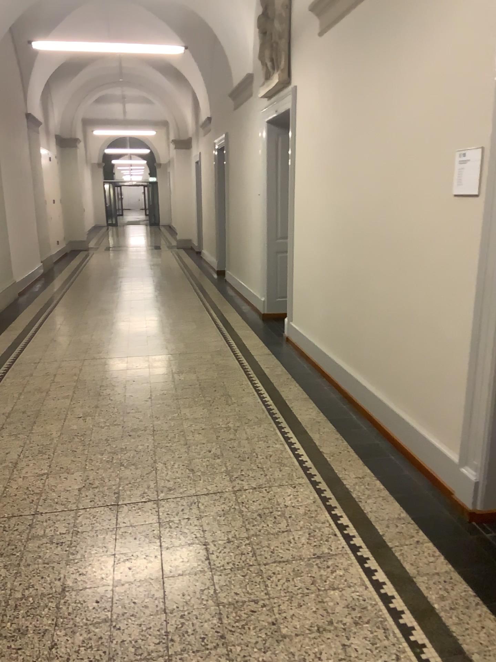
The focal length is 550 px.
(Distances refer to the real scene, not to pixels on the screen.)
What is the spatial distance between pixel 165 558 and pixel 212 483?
2.15 ft

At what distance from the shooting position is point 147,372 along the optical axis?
4.79 m

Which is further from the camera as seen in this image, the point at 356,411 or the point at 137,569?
the point at 356,411

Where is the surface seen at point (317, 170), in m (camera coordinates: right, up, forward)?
(0.60, 1.30, 4.66)

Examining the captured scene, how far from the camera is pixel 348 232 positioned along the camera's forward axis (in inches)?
161

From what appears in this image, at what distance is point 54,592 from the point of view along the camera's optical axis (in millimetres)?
2166

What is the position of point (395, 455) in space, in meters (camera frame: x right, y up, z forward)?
(0.89, -0.79, 3.28)

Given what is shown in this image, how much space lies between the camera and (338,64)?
412cm

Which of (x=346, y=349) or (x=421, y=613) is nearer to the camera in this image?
(x=421, y=613)

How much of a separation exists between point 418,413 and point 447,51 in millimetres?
1947

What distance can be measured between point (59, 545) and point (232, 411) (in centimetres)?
171

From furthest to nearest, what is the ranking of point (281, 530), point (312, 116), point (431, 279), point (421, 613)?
point (312, 116) → point (431, 279) → point (281, 530) → point (421, 613)

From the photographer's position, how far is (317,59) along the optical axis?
452 centimetres

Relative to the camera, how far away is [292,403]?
4.08m

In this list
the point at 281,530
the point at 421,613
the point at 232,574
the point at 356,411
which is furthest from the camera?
the point at 356,411

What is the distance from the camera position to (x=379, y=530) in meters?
2.55

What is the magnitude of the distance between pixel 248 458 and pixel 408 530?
1.06 metres

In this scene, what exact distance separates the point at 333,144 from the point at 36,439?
3.06m

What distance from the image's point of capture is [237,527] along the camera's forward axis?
2586 millimetres

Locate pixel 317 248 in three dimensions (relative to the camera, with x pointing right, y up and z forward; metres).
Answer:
(0.62, 0.66, 4.78)

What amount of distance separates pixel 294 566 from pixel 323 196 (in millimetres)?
3115

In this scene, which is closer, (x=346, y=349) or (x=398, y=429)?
(x=398, y=429)

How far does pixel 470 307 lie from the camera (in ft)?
8.42
